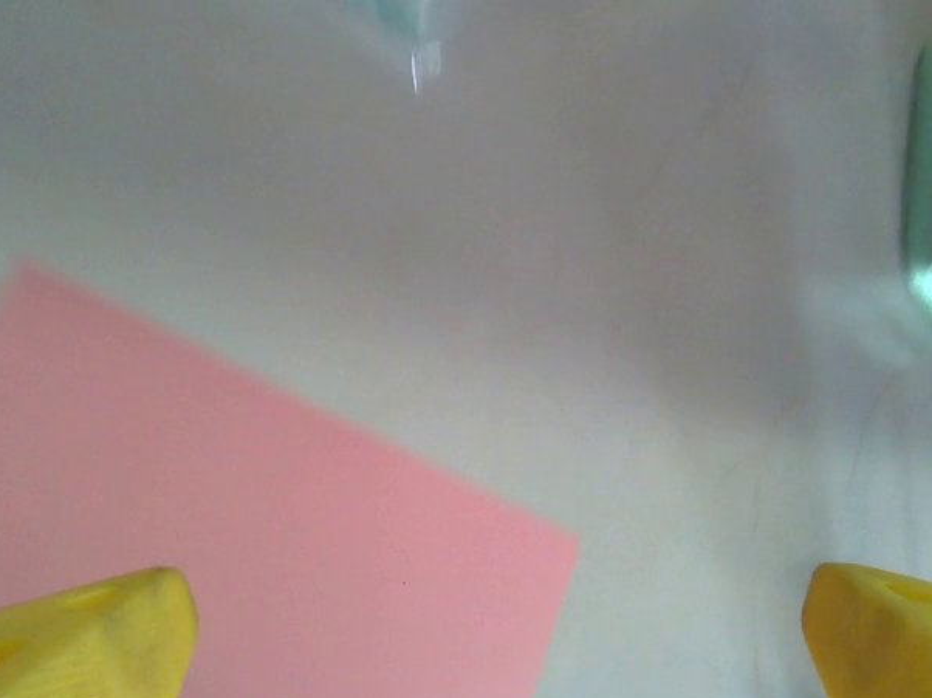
Question: Estimate how far the pink paper at [378, 599] sits to the left or right of the gripper tips. Give it in inches. Just the number. Positive means right.
Answer: -1.4

Question: Find the depth of the pink paper at [378, 599]. Give it in inches. Just the number.
Answer: 7.2

Question: In the camera on the hand, the pink paper at [378, 599] is how much up or down from the gripper center line, in inches? Just the number. Use signs: + is down.
Answer: 2.8

